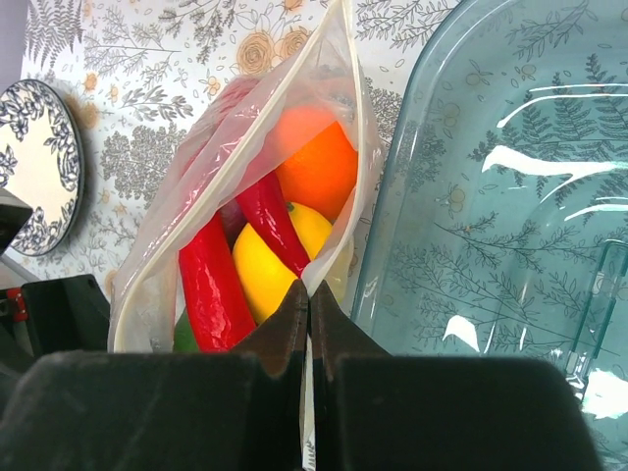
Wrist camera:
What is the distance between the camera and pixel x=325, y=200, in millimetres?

About 206 millimetres.

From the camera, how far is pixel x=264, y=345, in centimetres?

About 8.3 centimetres.

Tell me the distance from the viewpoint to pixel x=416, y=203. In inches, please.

About 11.1 inches.

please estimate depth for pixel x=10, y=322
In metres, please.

About 0.215 metres.

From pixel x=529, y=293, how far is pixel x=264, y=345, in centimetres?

About 22.9 centimetres.

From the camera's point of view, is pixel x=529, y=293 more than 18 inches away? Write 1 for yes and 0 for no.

0

